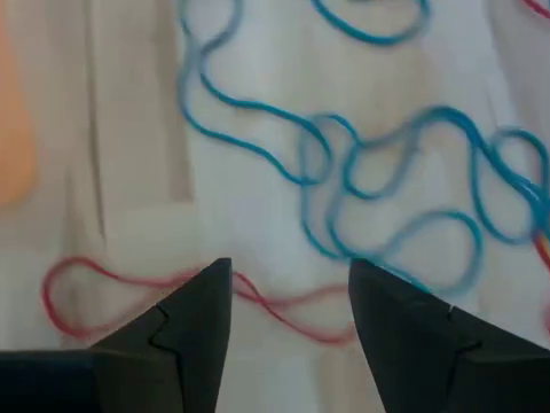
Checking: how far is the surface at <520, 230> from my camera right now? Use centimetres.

19.5

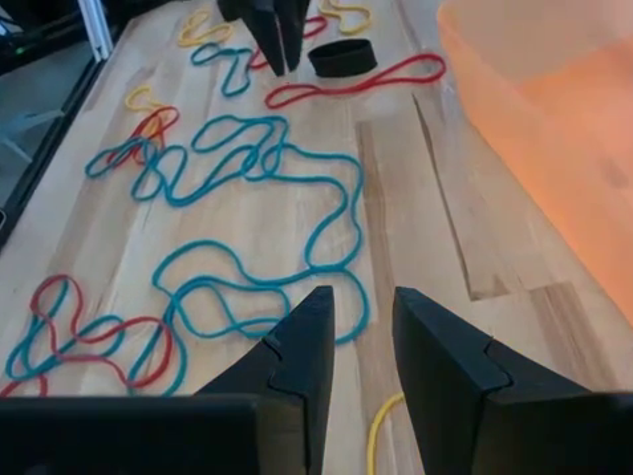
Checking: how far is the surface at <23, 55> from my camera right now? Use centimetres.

68.8

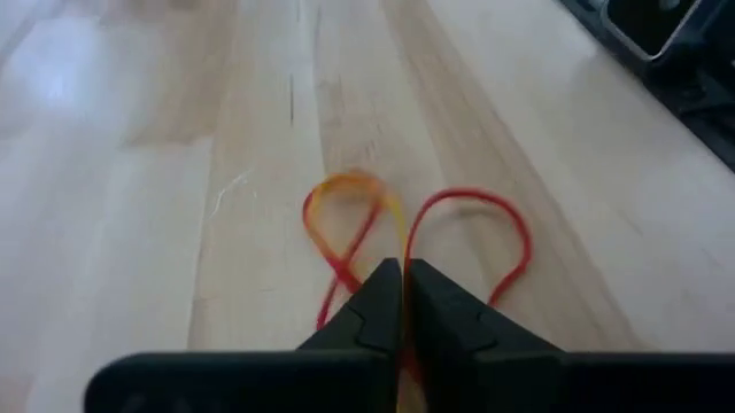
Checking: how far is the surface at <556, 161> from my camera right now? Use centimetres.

13.7

